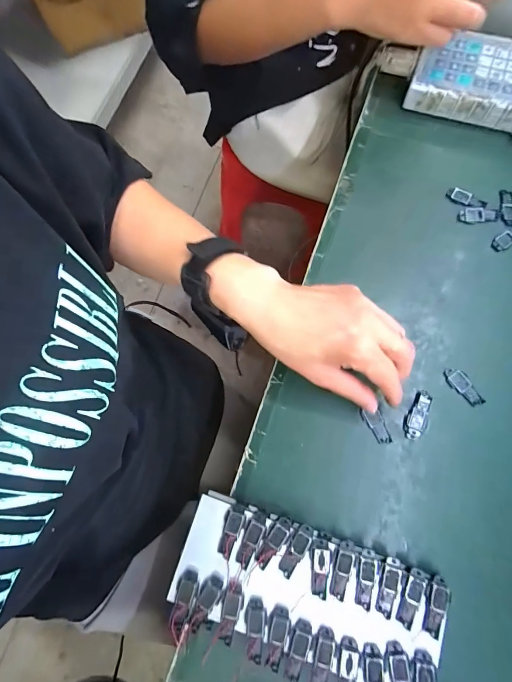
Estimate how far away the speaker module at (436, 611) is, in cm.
25.4
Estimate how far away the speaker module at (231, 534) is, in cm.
27.7
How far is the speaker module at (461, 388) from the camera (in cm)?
31.2
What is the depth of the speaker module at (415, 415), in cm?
30.8
